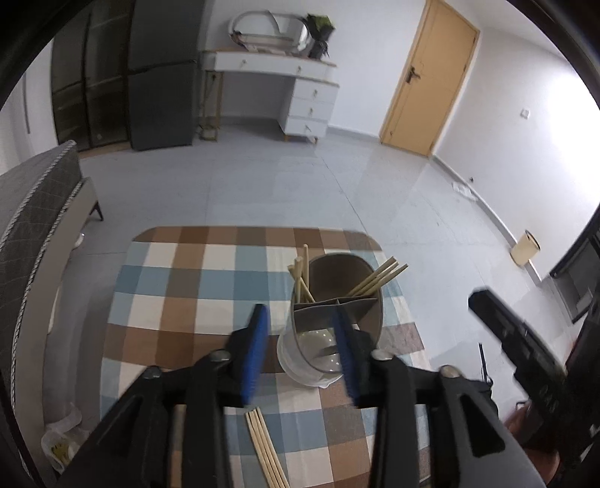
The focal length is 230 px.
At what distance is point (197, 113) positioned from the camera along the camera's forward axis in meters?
1.456

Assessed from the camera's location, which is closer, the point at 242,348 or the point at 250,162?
the point at 242,348

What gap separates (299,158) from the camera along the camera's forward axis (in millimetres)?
1550

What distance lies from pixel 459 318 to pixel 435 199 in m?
1.170

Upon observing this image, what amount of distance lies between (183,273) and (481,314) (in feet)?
1.434

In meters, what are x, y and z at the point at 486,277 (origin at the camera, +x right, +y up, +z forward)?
(1.262, -0.141, 1.181)

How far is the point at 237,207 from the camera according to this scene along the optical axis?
1075 millimetres

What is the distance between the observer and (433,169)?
229.5 centimetres

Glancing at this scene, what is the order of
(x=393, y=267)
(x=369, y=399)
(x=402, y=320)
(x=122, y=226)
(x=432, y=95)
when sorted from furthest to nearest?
(x=432, y=95)
(x=122, y=226)
(x=402, y=320)
(x=393, y=267)
(x=369, y=399)

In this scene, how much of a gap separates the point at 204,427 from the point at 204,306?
0.345 meters

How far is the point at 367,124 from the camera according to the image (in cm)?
213.5

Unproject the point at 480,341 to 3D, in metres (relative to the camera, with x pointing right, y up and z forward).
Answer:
(0.923, -0.433, 0.848)

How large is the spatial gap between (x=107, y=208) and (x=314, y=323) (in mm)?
1234

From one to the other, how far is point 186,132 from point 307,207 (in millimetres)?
1058

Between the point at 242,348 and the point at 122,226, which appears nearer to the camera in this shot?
the point at 242,348

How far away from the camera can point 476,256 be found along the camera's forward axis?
130.4 cm

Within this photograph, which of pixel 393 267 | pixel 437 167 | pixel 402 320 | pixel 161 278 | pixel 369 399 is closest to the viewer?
pixel 369 399

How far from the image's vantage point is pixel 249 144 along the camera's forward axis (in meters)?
1.569

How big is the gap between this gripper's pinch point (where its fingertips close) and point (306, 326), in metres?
0.147

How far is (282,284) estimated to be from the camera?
0.427 meters

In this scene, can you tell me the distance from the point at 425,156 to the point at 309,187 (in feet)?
7.541

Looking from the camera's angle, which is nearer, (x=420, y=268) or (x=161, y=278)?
(x=161, y=278)

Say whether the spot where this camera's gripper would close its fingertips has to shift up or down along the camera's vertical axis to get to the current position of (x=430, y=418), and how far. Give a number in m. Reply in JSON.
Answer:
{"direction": "down", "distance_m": 0.023}

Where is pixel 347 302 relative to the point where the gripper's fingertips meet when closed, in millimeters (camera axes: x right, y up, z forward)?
(55, -17, 123)

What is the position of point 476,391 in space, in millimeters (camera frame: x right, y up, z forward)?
(61, -46, 51)

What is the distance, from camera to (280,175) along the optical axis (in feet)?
4.417

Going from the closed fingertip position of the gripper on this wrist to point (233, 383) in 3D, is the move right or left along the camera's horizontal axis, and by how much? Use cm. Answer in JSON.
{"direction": "left", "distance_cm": 2.2}
